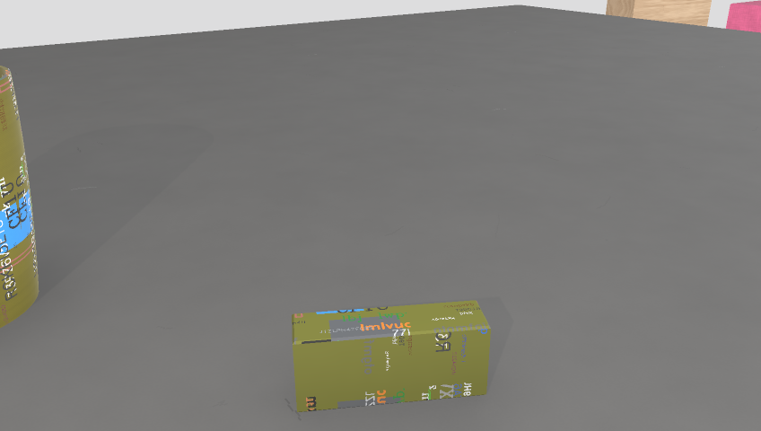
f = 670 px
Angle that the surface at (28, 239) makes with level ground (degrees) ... 84 degrees
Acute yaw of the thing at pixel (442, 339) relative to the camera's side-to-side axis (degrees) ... 8 degrees
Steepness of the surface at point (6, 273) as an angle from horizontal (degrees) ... 83 degrees
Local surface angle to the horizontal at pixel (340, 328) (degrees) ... 0 degrees
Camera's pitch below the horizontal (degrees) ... 23 degrees
